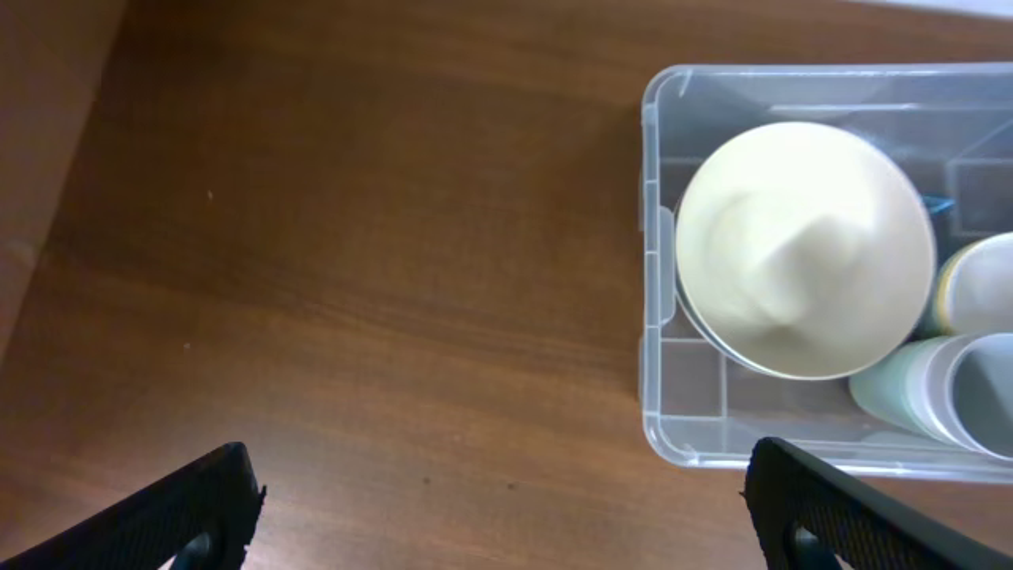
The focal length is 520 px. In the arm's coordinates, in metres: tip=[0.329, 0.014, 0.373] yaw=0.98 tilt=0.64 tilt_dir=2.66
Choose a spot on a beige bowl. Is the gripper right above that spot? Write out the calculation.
Beige bowl: at (808, 243)
Where the gripper would land: (539, 399)
Gap right in the image ~ 0.235 m
Gap up in the image ~ 0.137 m
Image right, in the arm's axes = (cos(yaw), sin(yaw)) = (cos(0.98), sin(0.98)) = (0.557, 0.830)
Image up, in the arm's axes = (-sin(yaw), cos(yaw)) = (-0.830, 0.557)
Move = gap right * image right + gap up * image up = 0.235 * (0.557, 0.830) + 0.137 * (-0.830, 0.557) = (0.017, 0.271) m
Goal = tip + move = (0.329, 0.014) + (0.017, 0.271) = (0.346, 0.285) m
Distance to move = sqrt(0.017**2 + 0.271**2) = 0.272 m
Lined up (within 0.02 m)? 0.272 >= 0.02, so no
